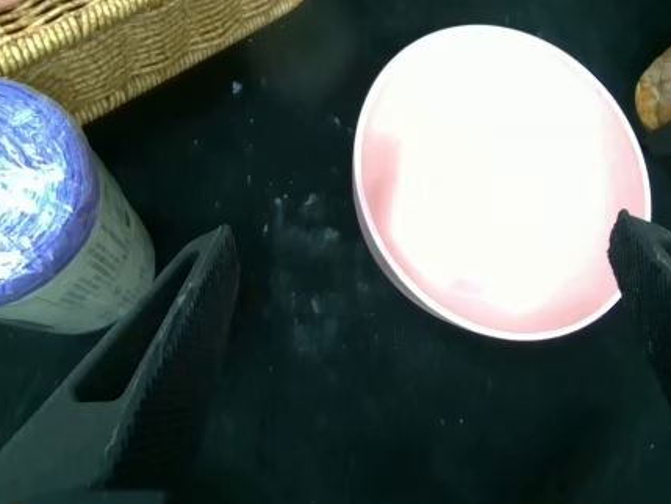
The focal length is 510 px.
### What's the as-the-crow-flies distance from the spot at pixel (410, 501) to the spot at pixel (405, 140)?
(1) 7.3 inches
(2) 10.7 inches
1

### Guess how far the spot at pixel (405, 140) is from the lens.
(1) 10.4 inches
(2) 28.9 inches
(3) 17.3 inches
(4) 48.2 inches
1

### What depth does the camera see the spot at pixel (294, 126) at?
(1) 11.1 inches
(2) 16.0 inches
1

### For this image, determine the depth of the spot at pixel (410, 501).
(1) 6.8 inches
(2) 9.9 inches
2

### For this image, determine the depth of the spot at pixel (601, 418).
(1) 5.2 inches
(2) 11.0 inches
2

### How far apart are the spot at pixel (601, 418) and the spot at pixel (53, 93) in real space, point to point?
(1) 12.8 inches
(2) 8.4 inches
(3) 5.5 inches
1

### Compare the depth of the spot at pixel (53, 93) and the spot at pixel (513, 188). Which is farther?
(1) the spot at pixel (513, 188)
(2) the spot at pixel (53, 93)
1

